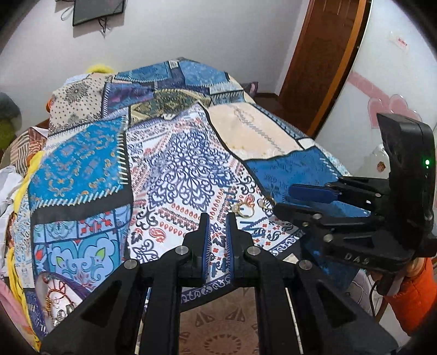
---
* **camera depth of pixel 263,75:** 1762 mm
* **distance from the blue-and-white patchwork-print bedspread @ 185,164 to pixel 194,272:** 154 mm
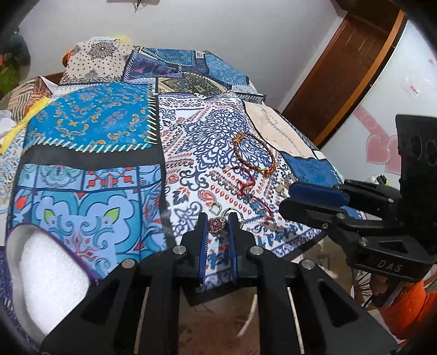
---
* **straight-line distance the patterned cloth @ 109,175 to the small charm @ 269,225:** 172 mm
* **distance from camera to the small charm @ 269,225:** 141 mm
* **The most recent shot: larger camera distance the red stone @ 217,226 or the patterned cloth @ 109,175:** the patterned cloth
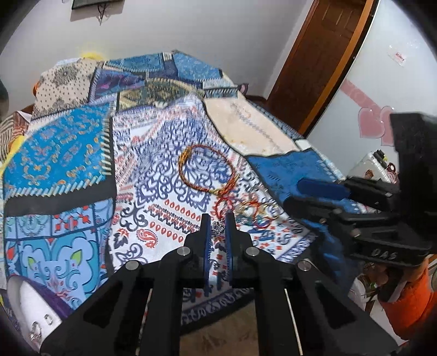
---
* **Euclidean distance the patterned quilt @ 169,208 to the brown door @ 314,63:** 2034 mm
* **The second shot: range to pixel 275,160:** 214 mm
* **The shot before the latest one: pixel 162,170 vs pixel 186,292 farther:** pixel 162,170
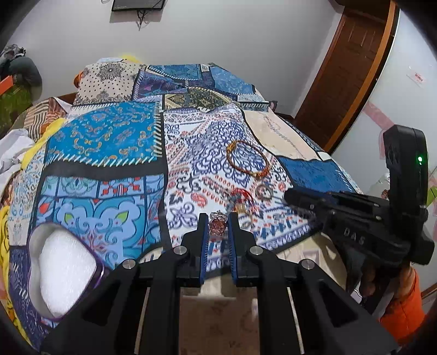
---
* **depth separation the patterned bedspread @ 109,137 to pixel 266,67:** 1232 mm
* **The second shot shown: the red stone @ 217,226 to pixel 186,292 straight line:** 58 mm
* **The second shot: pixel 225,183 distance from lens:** 159 mm
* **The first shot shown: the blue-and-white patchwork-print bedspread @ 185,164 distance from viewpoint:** 207 mm
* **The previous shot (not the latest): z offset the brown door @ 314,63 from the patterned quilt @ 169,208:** 1167 mm
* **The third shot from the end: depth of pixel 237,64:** 1422 mm
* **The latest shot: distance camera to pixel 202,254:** 78 mm
